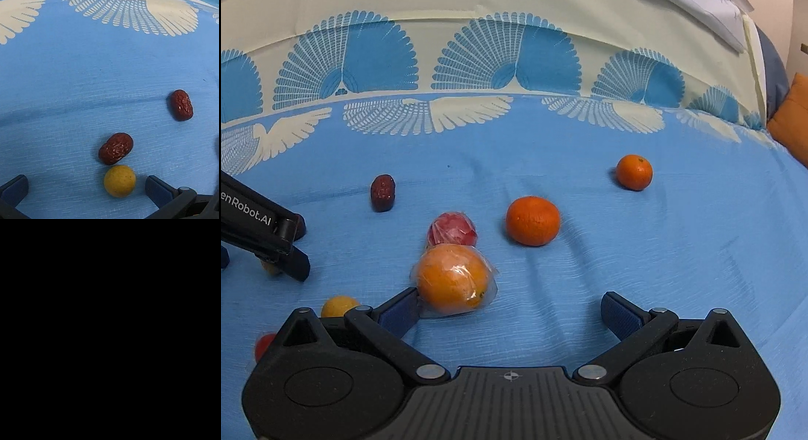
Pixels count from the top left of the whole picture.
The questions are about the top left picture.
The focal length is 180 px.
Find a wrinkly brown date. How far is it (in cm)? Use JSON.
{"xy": [116, 149], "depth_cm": 14.8}
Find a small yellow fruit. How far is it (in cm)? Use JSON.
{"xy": [119, 181], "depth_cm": 13.7}
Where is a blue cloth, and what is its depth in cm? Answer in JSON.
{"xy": [45, 117], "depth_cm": 17.0}
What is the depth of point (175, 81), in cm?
19.1
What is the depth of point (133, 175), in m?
0.141
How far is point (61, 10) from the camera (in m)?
0.232
